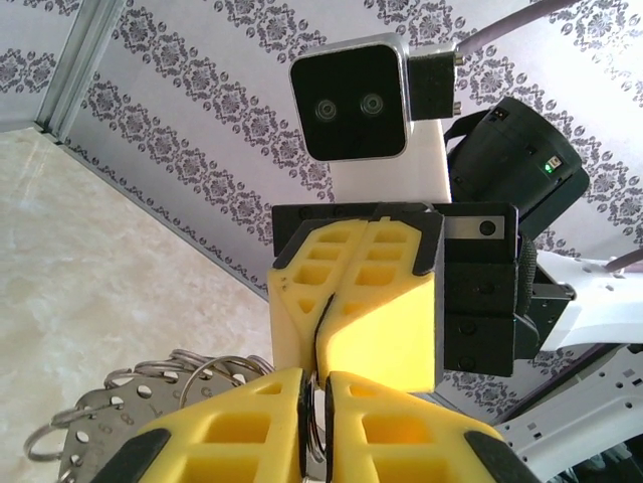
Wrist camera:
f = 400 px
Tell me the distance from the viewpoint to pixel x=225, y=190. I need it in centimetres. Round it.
Depth: 70 cm.

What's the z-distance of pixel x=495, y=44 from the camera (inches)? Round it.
Roughly 22 in from the viewpoint.

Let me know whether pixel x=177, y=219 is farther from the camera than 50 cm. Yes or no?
yes

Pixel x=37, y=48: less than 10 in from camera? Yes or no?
no

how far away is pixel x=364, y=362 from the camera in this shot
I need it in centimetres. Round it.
That's 10 cm.

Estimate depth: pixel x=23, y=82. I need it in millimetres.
590 mm, roughly.

